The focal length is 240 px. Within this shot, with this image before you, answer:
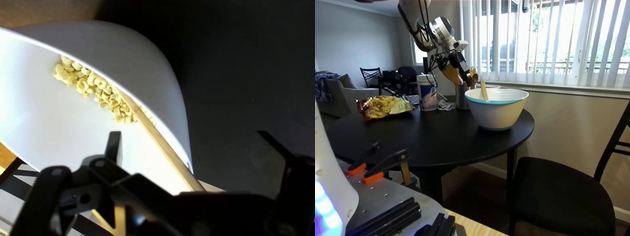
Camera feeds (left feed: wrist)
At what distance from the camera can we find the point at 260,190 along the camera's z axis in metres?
0.483

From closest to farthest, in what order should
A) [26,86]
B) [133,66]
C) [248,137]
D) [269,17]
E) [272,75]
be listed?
[133,66], [269,17], [272,75], [26,86], [248,137]

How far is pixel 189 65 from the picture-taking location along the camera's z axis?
33.9 cm

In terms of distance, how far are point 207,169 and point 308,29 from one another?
0.310 meters

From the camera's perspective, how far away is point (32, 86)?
1.180 feet

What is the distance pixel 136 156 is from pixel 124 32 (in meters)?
0.216

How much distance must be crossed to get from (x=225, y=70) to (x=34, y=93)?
28.6 cm

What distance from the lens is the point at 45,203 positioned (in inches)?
3.40

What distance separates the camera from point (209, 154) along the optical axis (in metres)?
0.459

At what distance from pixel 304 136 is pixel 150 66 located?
0.881 feet

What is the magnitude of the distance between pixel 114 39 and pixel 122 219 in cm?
17.8

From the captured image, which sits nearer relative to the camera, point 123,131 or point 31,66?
point 31,66

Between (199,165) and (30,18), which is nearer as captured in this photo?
(30,18)

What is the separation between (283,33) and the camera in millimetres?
275

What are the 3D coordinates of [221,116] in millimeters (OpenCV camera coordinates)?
(100, -3, 385)

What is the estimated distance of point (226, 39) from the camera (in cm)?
29.8

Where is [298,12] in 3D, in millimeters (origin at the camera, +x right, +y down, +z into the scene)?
(144, -108, 257)

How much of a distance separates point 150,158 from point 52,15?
272 mm

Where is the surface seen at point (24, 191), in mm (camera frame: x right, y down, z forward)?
(-460, 254, 808)

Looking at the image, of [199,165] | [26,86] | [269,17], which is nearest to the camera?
[269,17]

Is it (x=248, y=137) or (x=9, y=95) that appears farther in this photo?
(x=248, y=137)

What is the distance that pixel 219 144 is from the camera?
0.433m

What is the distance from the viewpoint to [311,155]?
0.385 metres
